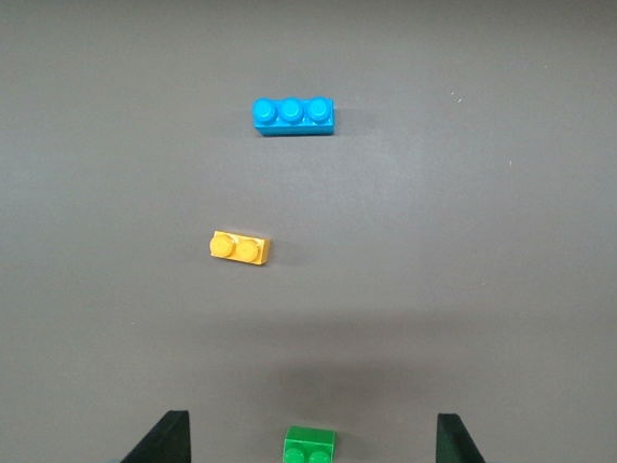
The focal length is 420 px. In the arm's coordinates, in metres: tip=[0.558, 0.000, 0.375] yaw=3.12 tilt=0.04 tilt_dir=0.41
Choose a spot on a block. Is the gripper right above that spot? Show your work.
Block: at (291, 116)
Going straight down, the gripper lands at: (344, 281)
Offset right in the picture ≈ -0.054 m
Offset up in the picture ≈ 0.200 m
Picture right, in the arm's axes = (cos(yaw), sin(yaw)) = (cos(3.12), sin(3.12)) = (-1.000, 0.022)
Picture up, in the arm's axes = (-sin(yaw), cos(yaw)) = (-0.022, -1.000)
Move = offset right × picture right + offset up × picture up = -0.054 × (-1.000, 0.022) + 0.200 × (-0.022, -1.000) = (0.050, -0.201) m
Target = tip + move = (0.558, 0.000) + (0.050, -0.201) = (0.608, -0.201) m
Distance to move = √(0.050² + (-0.201)²) = 0.207 m
Lined up (within 0.02 m)? 0.207 ≥ 0.02, so no
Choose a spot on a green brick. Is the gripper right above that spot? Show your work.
Green brick: at (309, 447)
Going straight down, the gripper lands at: (344, 281)
Offset right in the picture ≈ -0.048 m
Offset up in the picture ≈ -0.204 m
Picture right, in the arm's axes = (cos(yaw), sin(yaw)) = (cos(3.12), sin(3.12)) = (-1.000, 0.022)
Picture up, in the arm's axes = (-sin(yaw), cos(yaw)) = (-0.022, -1.000)
Move = offset right × picture right + offset up × picture up = -0.048 × (-1.000, 0.022) + (-0.204) × (-0.022, -1.000) = (0.052, 0.203) m
Target = tip + move = (0.558, 0.000) + (0.052, 0.203) = (0.610, 0.203) m
Distance to move = √(0.052² + 0.203²) = 0.210 m
Lined up (within 0.02 m)? 0.210 ≥ 0.02, so no
